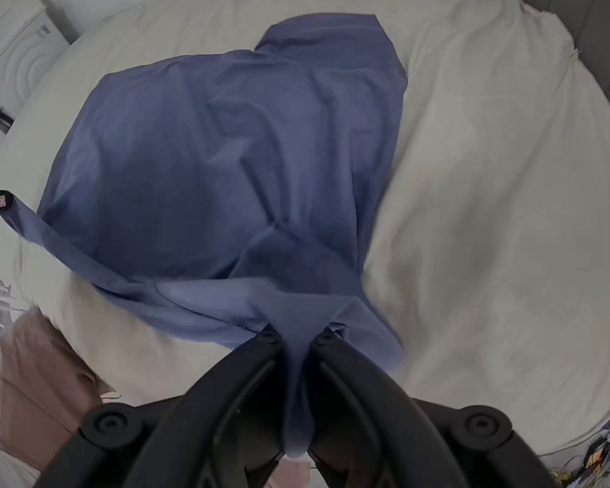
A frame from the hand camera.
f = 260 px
(1) Tell me which of the surface at (x=153, y=272) and the surface at (x=421, y=361) is more distant from the lens.
Solution: The surface at (x=153, y=272)
(2) What's nearer the camera in this picture, the surface at (x=89, y=197) or the surface at (x=404, y=245)?
Solution: The surface at (x=404, y=245)
(3) Please give distance of the surface at (x=421, y=361) from the surface at (x=89, y=197). In centimeters, please. No need to be exact. Don't use digits.
Solution: Forty-seven centimetres
